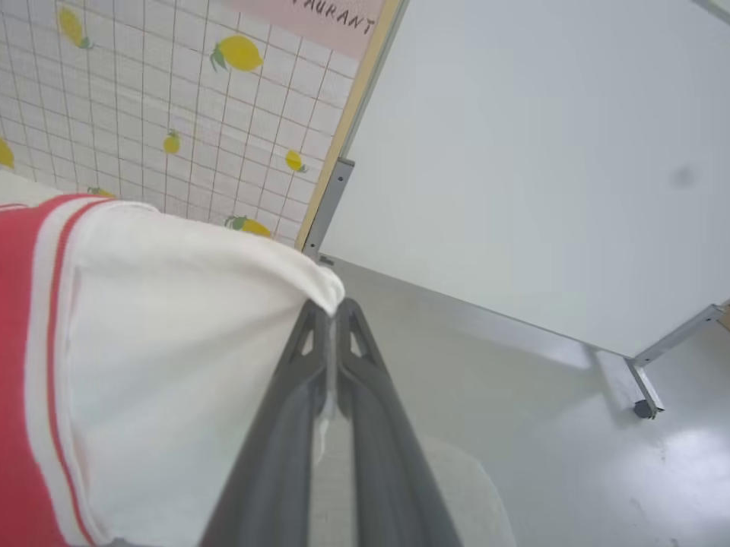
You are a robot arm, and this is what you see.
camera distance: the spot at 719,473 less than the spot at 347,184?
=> No.
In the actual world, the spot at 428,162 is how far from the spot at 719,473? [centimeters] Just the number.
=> 131
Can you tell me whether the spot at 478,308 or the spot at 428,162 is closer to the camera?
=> spot at 428,162
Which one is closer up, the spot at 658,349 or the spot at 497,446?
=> spot at 497,446
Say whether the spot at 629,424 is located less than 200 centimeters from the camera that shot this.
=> Yes.
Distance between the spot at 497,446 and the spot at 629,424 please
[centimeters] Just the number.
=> 52
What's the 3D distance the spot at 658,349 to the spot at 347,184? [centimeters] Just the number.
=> 111
